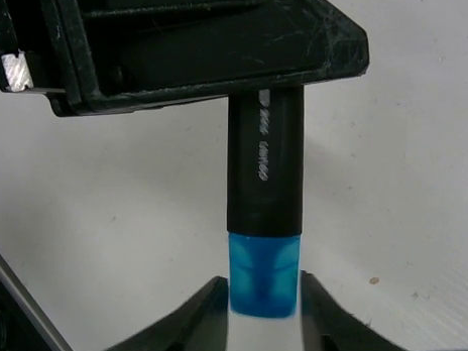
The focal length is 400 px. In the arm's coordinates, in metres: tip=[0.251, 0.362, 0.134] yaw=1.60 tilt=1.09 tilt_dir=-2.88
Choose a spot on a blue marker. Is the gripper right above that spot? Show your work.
Blue marker: at (265, 189)
Going straight down, the gripper lands at: (264, 283)
Error right in the picture ≈ 0.011 m
Error up in the picture ≈ 0.030 m
Picture right, in the arm's axes = (cos(yaw), sin(yaw)) = (cos(1.60), sin(1.60)) = (-0.029, 1.000)
Picture up, in the arm's axes = (-sin(yaw), cos(yaw)) = (-1.000, -0.029)
Move = error right · picture right + error up · picture up = 0.011 · (-0.029, 1.000) + 0.030 · (-1.000, -0.029) = (-0.030, 0.010) m
Target = tip + move = (0.251, 0.362) + (-0.030, 0.010) = (0.221, 0.372) m
Length of the move = √((-0.030)² + 0.010²) = 0.032 m
Lined up (within 0.02 m)? 0.032 ≥ 0.02, so no
